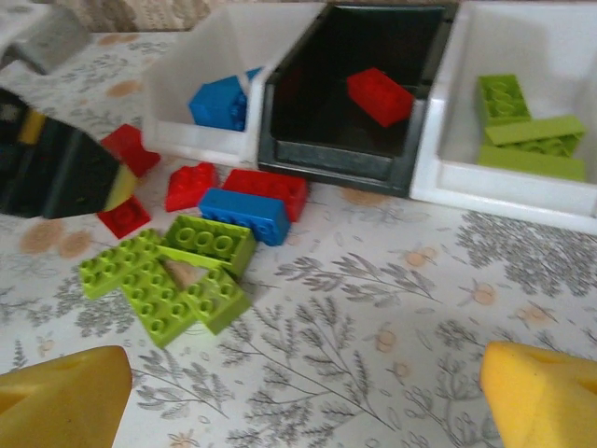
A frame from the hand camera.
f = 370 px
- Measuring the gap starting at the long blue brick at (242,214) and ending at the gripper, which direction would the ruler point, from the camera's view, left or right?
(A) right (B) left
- (A)
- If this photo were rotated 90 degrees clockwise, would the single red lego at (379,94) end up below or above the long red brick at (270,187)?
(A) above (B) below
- (B)
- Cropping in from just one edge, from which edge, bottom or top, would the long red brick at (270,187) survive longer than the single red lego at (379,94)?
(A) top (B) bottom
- (A)
